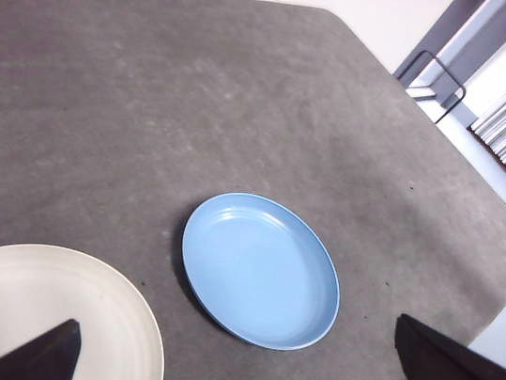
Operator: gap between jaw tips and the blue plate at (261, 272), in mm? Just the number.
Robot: 376
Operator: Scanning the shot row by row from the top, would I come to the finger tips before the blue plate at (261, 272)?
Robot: no
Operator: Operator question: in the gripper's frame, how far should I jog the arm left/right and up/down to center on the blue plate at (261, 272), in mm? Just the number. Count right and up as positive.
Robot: 24, -154
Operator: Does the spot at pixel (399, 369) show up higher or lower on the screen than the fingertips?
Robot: lower
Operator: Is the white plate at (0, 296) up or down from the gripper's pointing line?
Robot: down
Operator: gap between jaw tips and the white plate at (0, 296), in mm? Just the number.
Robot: 316
